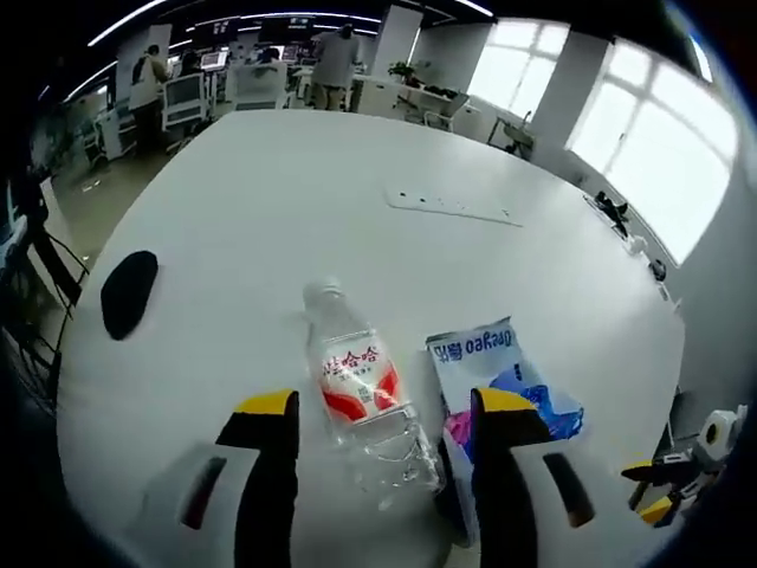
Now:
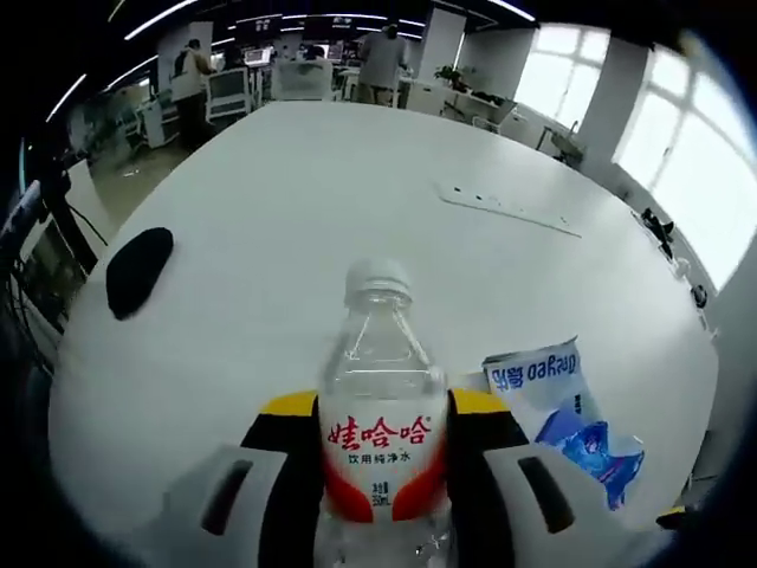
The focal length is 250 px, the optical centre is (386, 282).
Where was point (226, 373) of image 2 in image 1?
[223, 369]
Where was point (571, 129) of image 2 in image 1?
[525, 119]
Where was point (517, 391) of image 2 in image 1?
[458, 362]
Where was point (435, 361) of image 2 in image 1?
[388, 343]
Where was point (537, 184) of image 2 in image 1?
[483, 179]
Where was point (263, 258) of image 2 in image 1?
[239, 270]
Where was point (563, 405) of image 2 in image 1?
[503, 372]
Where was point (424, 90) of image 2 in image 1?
[377, 87]
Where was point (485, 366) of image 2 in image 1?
[428, 343]
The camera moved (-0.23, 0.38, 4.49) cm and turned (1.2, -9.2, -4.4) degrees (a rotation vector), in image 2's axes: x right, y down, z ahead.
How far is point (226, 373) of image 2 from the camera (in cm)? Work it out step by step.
In image 1: (223, 369)
Lens distortion: too large to triangulate
Estimated depth ≈ 13.3 cm
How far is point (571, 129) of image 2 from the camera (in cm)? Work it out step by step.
In image 1: (525, 119)
Lens distortion: too large to triangulate
Estimated depth ≈ 198.4 cm
